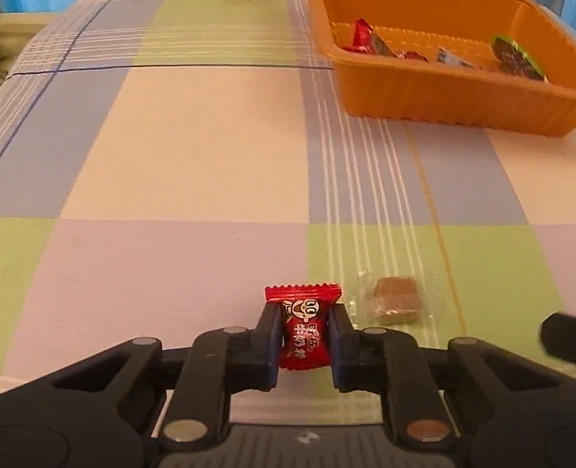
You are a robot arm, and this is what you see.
Kindly provide the distance between the point at <78, 23> and the point at <329, 295>.
A: 209 millimeters
B: 427 millimeters
-> B
Next, the distance between the point at <536, 257> and the point at <326, 201>.
A: 210 millimeters
B: 137 millimeters
-> B
Which is further into the scene, the point at <536, 257> or the point at <140, 413>?
A: the point at <536, 257>
B: the point at <140, 413>
-> A
What is the distance between the camera and the point at <329, 295>?
A: 273 millimeters
B: 83 millimeters
C: 496 millimeters
D: 151 millimeters
-> D
